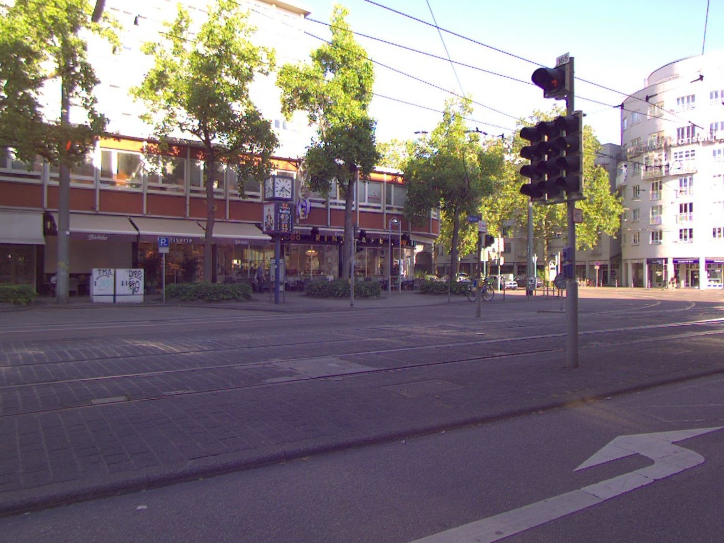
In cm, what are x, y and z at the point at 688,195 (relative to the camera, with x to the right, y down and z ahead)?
(3625, -822, 6075)

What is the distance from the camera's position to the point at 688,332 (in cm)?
1193

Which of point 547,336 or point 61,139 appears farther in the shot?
point 61,139

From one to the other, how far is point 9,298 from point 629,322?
20.6m

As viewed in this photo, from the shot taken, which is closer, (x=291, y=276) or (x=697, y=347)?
(x=697, y=347)

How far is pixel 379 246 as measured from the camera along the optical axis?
37.9 meters

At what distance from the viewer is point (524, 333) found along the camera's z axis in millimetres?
11741

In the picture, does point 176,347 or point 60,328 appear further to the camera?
point 60,328

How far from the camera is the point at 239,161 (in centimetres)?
2995

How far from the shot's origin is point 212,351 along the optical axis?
8443 mm

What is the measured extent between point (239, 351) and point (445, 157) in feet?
92.0

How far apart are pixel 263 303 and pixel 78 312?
691 centimetres

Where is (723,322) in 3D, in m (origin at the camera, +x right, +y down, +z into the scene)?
(9.64, 1.30, 14.66)

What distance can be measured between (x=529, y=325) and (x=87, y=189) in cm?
2190

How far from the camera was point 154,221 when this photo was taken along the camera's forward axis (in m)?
26.2

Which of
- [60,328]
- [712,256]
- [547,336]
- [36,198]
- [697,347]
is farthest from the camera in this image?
[712,256]

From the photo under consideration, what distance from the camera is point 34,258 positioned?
25.5m

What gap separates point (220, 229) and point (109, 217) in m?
5.40

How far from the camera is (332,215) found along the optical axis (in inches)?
1324

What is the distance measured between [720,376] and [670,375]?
2.46ft

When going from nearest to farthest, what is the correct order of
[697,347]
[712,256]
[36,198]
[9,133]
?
1. [697,347]
2. [9,133]
3. [36,198]
4. [712,256]

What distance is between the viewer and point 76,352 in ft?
27.0

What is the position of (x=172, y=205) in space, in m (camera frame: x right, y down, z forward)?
(-10.11, -3.39, 27.55)
